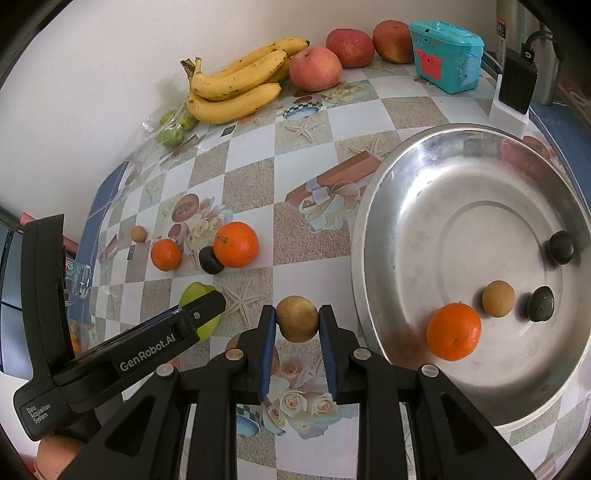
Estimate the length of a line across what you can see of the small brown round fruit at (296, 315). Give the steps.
Real span ≈ 2.5 cm
Edge pixels: (294, 295), (301, 342)
Span in the image = √((301 − 294)² + (342 − 295)²) = 48 px
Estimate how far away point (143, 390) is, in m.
0.054
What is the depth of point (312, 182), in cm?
20.3
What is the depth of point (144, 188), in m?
0.333
